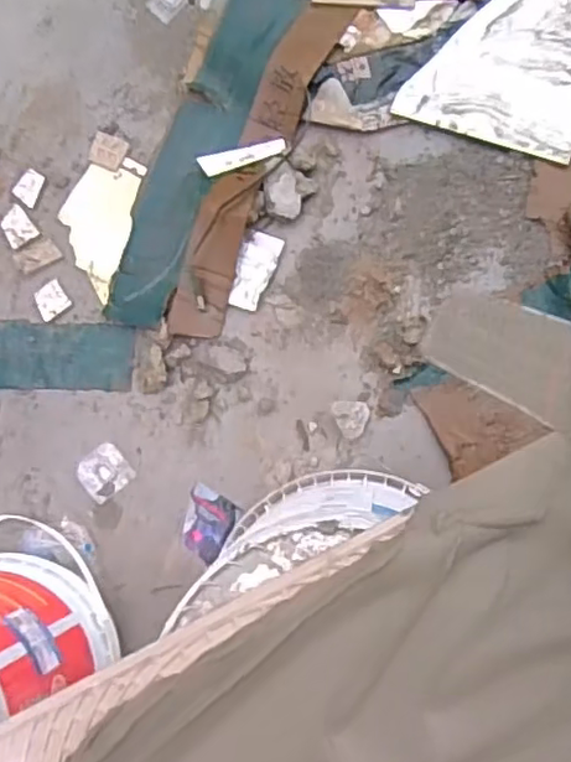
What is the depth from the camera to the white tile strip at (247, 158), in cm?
97.4
